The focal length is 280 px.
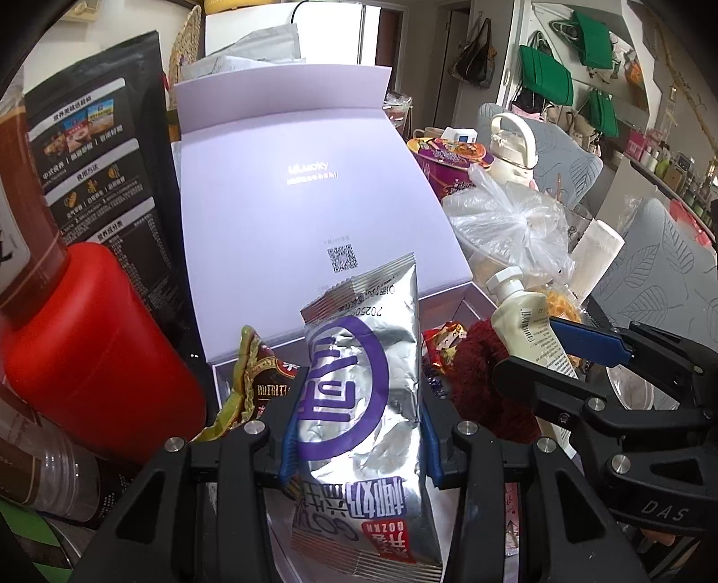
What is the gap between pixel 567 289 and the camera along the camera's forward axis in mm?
245

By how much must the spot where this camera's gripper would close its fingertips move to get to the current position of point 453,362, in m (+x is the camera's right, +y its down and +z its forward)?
(0.071, 0.008, 0.061)

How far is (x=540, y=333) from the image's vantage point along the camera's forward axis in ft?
0.362

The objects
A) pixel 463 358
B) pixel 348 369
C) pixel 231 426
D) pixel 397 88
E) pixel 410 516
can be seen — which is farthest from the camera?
pixel 397 88

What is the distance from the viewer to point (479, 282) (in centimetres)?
23.5

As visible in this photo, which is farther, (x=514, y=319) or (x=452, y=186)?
(x=452, y=186)

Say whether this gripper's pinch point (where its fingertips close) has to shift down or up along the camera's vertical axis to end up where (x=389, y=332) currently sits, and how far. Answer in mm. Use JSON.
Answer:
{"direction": "up", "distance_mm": 25}

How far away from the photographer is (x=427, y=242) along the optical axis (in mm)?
223

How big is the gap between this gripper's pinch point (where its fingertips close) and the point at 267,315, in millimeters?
78

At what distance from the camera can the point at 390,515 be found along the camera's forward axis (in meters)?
0.063

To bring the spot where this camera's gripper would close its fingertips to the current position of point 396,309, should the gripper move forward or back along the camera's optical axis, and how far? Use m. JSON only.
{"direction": "back", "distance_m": 0.030}

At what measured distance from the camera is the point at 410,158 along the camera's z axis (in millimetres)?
245

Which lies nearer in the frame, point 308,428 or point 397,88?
point 308,428

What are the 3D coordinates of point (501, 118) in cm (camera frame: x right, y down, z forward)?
(22.3, -28.6, 31.1)

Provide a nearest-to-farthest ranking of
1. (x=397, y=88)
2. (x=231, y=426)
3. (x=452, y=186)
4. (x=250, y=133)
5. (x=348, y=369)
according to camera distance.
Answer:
1. (x=348, y=369)
2. (x=231, y=426)
3. (x=250, y=133)
4. (x=452, y=186)
5. (x=397, y=88)

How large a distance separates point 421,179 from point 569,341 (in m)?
0.195

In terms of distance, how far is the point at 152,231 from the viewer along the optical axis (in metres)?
0.162

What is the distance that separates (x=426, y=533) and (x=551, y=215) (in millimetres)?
304

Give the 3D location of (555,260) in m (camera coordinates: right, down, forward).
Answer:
(0.193, -0.042, 0.216)

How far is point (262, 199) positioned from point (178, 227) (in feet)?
0.245

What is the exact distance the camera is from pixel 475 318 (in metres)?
0.236

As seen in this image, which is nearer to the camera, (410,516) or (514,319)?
(410,516)

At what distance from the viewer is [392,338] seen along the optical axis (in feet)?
0.316

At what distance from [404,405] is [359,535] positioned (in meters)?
0.047

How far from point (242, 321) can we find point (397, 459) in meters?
0.133

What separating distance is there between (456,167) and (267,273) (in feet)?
0.933

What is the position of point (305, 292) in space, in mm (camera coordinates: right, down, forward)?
(-35, -8, 185)
